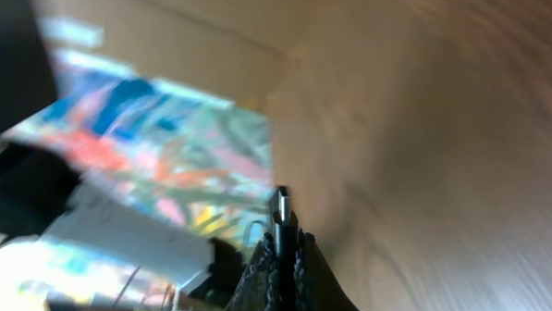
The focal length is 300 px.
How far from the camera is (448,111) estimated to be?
305 mm

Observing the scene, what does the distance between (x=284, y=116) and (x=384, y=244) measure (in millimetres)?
474

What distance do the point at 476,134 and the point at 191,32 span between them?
0.706 m

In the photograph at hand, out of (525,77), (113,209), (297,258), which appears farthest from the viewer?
(113,209)

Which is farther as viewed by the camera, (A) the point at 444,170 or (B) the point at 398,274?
(B) the point at 398,274

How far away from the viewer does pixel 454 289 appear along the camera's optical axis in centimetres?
25.5

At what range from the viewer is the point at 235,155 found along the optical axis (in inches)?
42.63

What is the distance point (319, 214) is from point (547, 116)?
323 millimetres

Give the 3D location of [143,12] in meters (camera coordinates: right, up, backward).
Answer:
(-0.323, 0.350, -0.727)

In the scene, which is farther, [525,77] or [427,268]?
[427,268]

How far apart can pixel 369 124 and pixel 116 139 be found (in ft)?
2.882

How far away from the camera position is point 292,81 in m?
0.762

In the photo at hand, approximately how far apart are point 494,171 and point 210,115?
32.65 inches

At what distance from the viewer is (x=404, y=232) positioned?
12.58 inches

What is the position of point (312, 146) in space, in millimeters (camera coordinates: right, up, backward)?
(69, 17, -573)

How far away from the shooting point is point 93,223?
1.114 feet

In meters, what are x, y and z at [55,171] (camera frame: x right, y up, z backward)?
(-0.242, -0.018, -0.327)

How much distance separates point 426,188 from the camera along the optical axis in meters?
0.307

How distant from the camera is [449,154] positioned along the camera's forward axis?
11.47 inches

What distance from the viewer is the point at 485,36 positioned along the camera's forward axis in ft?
0.934

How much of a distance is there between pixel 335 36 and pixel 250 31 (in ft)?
0.878

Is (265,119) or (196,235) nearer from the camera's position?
(196,235)

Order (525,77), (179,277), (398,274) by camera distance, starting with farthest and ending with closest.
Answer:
1. (179,277)
2. (398,274)
3. (525,77)
